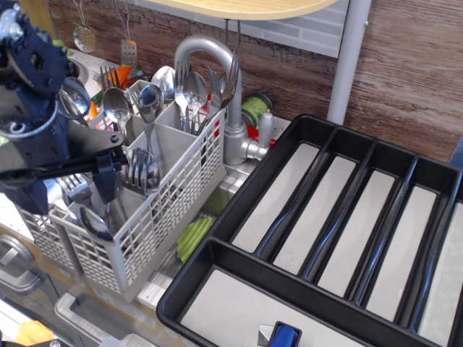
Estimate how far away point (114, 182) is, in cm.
33.3
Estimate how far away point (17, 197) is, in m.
0.317
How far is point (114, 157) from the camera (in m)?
0.323
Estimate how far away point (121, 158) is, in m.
0.323
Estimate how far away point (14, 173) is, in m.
0.312
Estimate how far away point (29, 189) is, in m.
0.324
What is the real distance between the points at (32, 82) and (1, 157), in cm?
9.5
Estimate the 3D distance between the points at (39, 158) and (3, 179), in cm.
3.9
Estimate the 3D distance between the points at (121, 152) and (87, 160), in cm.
2.5
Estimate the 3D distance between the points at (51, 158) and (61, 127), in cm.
2.2
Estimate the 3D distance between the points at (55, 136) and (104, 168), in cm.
4.7
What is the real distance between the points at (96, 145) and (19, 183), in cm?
6.2
